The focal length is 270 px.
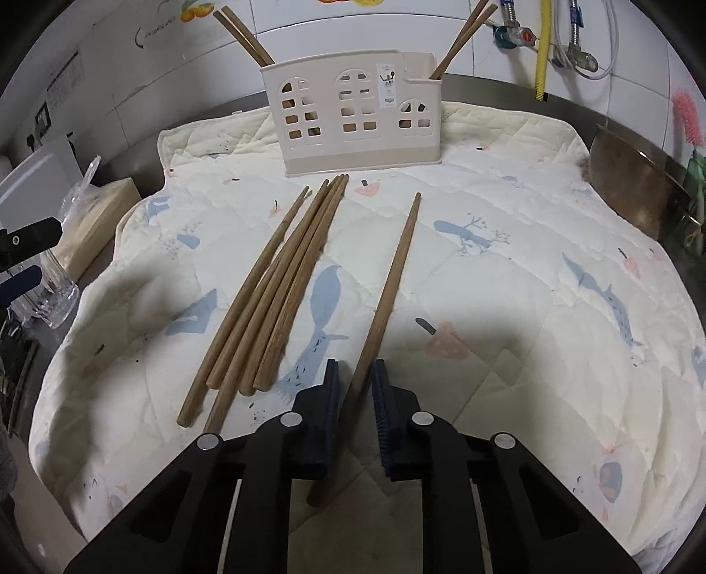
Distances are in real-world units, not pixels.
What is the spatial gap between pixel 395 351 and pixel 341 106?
0.829 ft

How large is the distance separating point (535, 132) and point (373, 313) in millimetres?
434

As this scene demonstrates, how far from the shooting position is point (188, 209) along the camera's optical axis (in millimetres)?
287

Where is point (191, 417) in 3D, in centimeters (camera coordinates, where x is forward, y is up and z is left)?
(11.9, -6.3, 8.7)

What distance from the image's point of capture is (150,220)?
28.9cm

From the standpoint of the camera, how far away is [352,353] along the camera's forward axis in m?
0.137

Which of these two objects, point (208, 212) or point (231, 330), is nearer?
point (231, 330)

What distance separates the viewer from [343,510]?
8.6 cm

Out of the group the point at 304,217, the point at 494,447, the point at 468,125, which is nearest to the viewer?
the point at 494,447

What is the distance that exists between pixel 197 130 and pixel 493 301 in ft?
1.521

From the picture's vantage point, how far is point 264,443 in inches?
2.61

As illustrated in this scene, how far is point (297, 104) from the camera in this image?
0.232m

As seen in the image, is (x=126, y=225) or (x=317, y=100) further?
(x=126, y=225)

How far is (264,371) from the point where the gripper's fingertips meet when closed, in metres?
0.046

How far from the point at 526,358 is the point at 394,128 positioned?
26.2 centimetres

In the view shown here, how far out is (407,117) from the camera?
9.63 inches

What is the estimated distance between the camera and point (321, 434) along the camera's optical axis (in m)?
0.076

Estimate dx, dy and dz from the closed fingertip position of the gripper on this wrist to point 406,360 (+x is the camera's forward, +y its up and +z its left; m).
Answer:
(0.001, 0.007, -0.026)

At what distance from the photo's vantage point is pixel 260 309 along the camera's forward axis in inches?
6.13

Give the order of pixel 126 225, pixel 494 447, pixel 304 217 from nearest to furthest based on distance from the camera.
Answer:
1. pixel 494 447
2. pixel 304 217
3. pixel 126 225

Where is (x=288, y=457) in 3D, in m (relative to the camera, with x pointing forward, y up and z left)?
(0.066, -0.044, 0.018)

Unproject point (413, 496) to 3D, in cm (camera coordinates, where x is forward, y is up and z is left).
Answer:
(8.7, -7.9, -2.5)

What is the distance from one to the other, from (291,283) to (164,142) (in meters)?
0.413

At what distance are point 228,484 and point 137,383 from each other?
0.430ft

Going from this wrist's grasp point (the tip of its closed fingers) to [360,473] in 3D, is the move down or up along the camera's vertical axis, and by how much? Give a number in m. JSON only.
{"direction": "down", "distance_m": 0.036}

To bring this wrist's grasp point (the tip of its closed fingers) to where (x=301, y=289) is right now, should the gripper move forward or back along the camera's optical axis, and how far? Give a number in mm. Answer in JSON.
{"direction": "forward", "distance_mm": 39}

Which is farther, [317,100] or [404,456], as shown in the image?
[317,100]
